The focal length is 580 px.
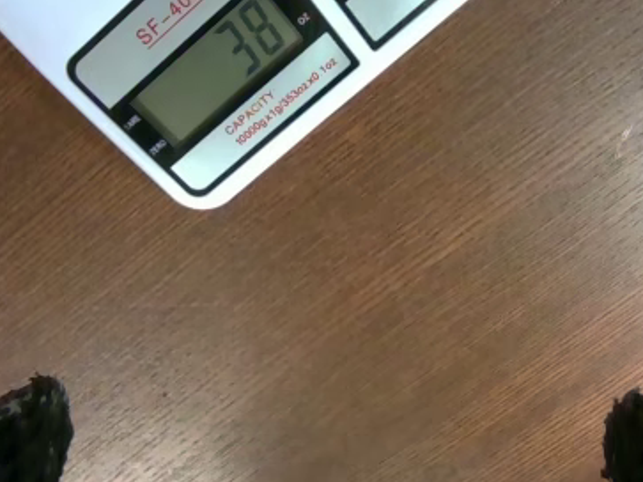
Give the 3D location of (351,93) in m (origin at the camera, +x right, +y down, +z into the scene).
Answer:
(0.010, -0.047, 0.180)

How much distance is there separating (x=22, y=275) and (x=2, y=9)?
9.5 centimetres

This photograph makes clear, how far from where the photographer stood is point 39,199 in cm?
20.3

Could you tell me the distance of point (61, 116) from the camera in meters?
0.194

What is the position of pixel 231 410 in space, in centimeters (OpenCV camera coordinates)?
(-3.6, 6.8, 23.5)

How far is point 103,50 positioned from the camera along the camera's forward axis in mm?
167

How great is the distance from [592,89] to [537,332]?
0.096m

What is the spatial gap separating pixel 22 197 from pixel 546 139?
18.6 cm

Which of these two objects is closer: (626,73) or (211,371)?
(626,73)

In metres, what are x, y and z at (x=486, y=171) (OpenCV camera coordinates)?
(0.060, -0.025, 0.205)

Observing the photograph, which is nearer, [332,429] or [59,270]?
[59,270]

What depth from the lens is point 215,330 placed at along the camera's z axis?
0.223 meters

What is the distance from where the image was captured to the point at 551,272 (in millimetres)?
220

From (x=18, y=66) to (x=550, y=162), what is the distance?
0.604ft

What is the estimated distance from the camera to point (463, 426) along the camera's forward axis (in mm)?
242

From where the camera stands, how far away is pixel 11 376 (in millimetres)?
226

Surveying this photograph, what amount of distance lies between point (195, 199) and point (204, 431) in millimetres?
104

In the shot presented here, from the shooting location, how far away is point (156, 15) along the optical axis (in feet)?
0.537

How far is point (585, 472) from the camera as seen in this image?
254 millimetres

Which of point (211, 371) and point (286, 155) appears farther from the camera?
point (211, 371)
